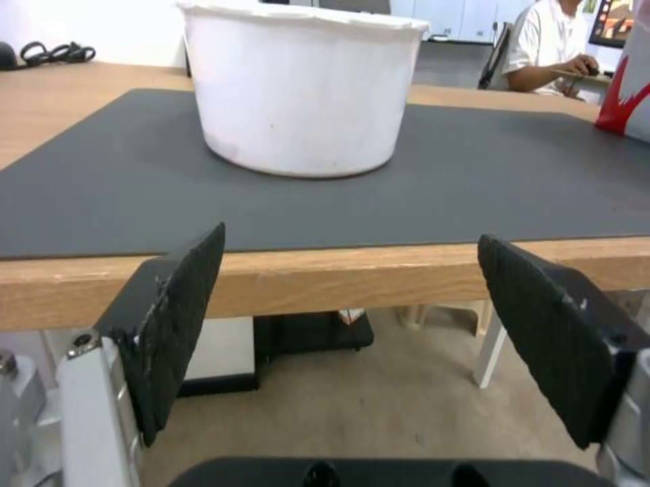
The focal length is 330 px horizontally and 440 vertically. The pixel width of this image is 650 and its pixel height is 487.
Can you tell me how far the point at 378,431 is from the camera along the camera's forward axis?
3.412 ft

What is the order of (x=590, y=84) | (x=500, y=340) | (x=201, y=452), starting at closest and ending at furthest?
(x=201, y=452)
(x=500, y=340)
(x=590, y=84)

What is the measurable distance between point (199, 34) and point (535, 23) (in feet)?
7.450

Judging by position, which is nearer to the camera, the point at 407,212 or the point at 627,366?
the point at 627,366

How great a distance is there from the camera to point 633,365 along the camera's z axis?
0.239 feet

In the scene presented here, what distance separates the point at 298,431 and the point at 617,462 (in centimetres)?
103.1

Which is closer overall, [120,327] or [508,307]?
[120,327]

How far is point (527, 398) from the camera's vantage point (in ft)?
3.904

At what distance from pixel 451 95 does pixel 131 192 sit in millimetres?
723

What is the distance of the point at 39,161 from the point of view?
0.861 feet

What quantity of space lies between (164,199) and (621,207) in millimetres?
412

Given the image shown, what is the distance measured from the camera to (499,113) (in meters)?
0.615

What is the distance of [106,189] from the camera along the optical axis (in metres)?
0.240

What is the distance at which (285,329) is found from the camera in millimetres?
1249

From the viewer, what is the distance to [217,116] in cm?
27.6

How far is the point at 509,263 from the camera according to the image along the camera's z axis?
0.110 meters

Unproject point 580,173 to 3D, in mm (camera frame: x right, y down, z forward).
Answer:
(301, -62, 384)

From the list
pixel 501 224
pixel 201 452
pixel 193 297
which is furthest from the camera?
pixel 201 452

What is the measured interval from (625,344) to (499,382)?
134.8 centimetres

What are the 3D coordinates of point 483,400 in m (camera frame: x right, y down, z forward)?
(0.564, 0.415, 1.166)

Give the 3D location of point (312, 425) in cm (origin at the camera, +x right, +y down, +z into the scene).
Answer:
(-3.6, 42.7, 103.4)

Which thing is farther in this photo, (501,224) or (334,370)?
(334,370)
